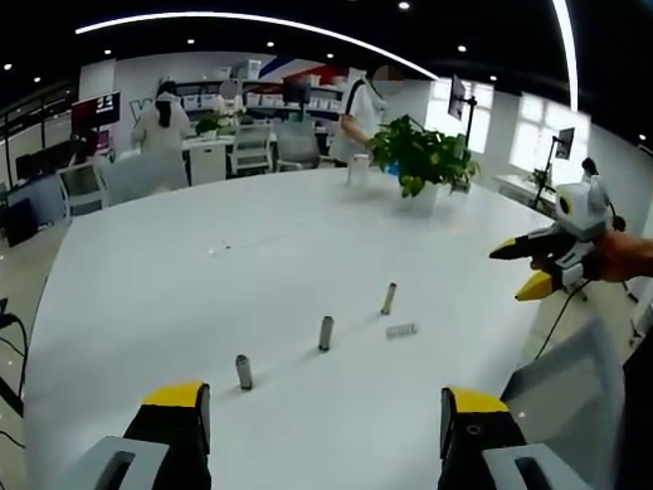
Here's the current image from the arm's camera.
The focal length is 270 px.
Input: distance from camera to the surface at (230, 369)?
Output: 30.0 cm.
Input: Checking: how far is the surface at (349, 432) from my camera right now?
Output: 23.9 cm.
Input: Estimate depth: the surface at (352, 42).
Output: 405.7 cm.
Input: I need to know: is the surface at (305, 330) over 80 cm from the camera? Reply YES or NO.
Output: NO.
